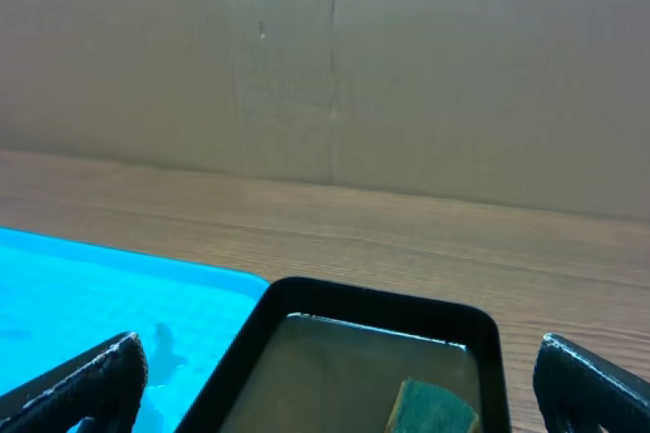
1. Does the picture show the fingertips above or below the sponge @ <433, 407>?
The fingertips appear above the sponge @ <433, 407> in the picture.
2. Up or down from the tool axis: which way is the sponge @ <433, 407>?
Go down.
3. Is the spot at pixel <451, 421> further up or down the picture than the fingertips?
In the picture, the spot at pixel <451, 421> appears further down.
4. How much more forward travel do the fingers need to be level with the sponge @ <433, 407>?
10.8 cm from the fingertips.
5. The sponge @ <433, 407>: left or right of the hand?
Confirmed: right.
